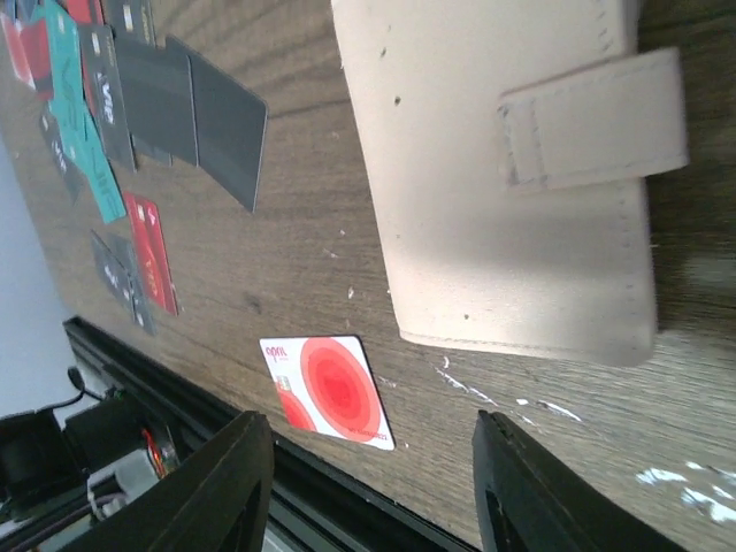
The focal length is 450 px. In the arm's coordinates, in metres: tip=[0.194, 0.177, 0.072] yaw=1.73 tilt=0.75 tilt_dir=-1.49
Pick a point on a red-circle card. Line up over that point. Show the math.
Red-circle card: pixel (328, 393)
Going straight down, the gripper lands at: (480, 356)
Error right in the image ≈ -0.088 m
Error up in the image ≈ -0.068 m
Image right, in the arm's axes = (cos(yaw), sin(yaw)) = (cos(1.73), sin(1.73)) = (-0.159, 0.987)
Image up, in the arm's axes = (-sin(yaw), cos(yaw)) = (-0.987, -0.159)
Move = error right * image right + error up * image up = -0.088 * (-0.159, 0.987) + (-0.068) * (-0.987, -0.159) = (0.081, -0.076) m
Goal = tip + move = (0.194, 0.177) + (0.081, -0.076) = (0.275, 0.101) m
Distance to move = sqrt(0.081^2 + (-0.076)^2) = 0.111 m
Lined up before the move (within 0.02 m)? 0.111 >= 0.02, so no
